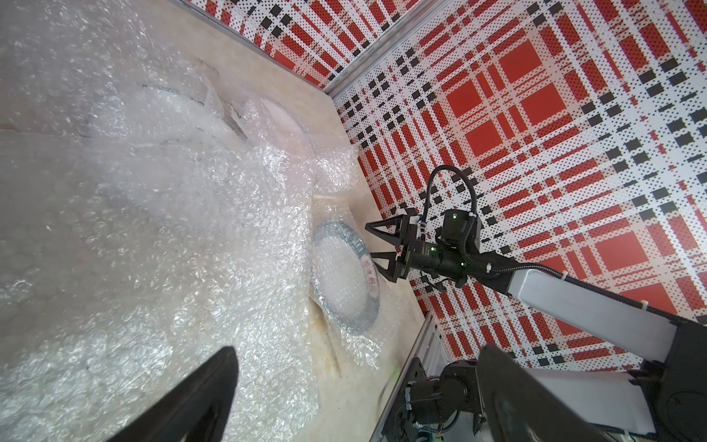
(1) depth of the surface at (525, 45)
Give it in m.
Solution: It's roughly 0.610 m from the lens.
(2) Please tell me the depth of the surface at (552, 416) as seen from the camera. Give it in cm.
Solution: Somewhere near 6.1 cm.
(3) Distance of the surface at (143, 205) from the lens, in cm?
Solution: Roughly 24.9 cm from the viewpoint.
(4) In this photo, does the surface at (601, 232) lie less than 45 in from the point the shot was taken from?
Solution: yes
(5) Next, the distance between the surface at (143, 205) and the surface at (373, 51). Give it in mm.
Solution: 746 mm
